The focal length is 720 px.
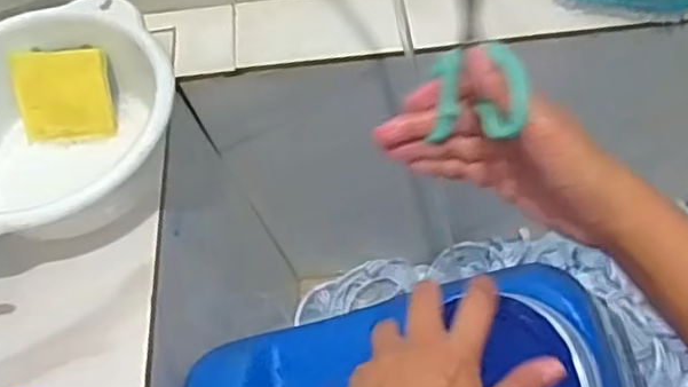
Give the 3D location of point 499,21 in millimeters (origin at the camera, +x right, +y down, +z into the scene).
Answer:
(149, -164, 681)

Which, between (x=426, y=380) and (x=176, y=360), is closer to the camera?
(x=426, y=380)

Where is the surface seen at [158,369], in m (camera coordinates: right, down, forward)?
(-0.139, 0.133, 0.554)

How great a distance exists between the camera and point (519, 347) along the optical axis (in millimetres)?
433

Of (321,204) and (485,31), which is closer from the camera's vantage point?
(485,31)

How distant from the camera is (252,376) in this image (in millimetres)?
527

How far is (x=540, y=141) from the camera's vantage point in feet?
1.187

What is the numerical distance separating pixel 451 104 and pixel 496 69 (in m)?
0.052

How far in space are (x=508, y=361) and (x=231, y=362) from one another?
8.56 inches

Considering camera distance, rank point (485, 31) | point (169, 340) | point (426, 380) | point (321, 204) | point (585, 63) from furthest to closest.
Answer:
point (321, 204) > point (585, 63) > point (485, 31) > point (169, 340) > point (426, 380)

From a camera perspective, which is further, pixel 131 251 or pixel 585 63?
pixel 585 63

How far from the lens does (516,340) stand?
1.423 feet

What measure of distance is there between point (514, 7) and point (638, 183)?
360 mm

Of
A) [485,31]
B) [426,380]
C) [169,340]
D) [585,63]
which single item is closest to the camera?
[426,380]

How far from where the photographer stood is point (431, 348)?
0.393 metres

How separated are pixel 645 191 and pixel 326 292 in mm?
646

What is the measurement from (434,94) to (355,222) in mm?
580

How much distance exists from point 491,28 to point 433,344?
1.273 ft

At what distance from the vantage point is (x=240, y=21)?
2.314 feet

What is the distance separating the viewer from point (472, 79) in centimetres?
37.4

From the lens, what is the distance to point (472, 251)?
0.938 m

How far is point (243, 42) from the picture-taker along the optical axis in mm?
691

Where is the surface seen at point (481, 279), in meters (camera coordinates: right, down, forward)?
(0.080, 0.051, 0.415)
